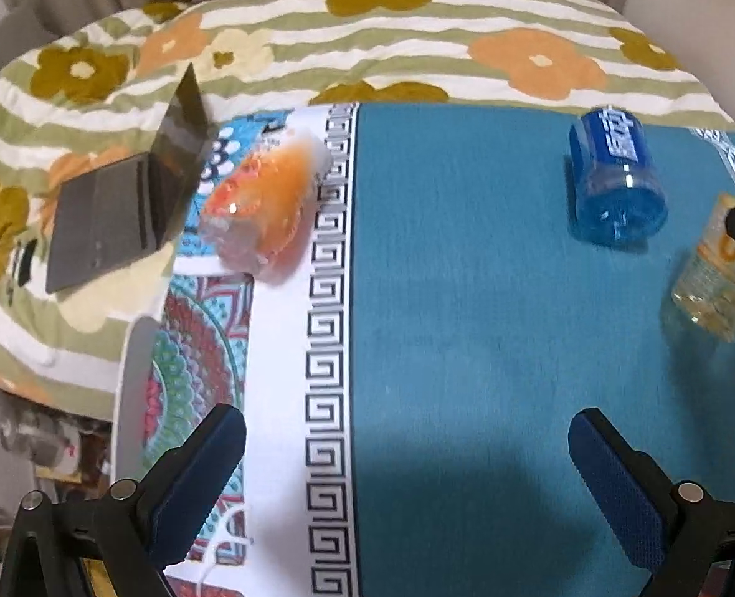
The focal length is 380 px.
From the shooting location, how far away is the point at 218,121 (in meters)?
0.605

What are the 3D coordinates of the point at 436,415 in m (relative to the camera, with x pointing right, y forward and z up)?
(0.036, 0.198, -0.063)

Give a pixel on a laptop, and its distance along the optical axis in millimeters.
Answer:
(125, 204), 548 millimeters

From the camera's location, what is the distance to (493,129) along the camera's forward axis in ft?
0.931

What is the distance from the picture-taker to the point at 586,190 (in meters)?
0.204

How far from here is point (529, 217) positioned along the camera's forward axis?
0.244 metres

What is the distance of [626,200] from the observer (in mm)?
190

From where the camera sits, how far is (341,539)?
0.569 feet

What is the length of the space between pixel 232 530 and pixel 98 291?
461 mm

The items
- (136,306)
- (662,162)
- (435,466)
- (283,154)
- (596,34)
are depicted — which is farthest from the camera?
(596,34)

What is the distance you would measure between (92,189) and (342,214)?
1.968 ft

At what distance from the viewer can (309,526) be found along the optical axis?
178 mm

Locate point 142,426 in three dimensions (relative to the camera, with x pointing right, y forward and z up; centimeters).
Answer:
(-13.6, 19.1, -7.5)

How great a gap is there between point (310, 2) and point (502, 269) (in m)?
0.923

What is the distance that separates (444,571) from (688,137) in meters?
0.453

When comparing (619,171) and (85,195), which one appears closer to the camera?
(619,171)

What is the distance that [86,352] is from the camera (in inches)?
18.80

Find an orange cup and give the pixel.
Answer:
(262,210)

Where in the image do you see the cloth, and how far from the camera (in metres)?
[461,304], 0.223 metres

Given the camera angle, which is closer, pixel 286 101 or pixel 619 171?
pixel 619 171
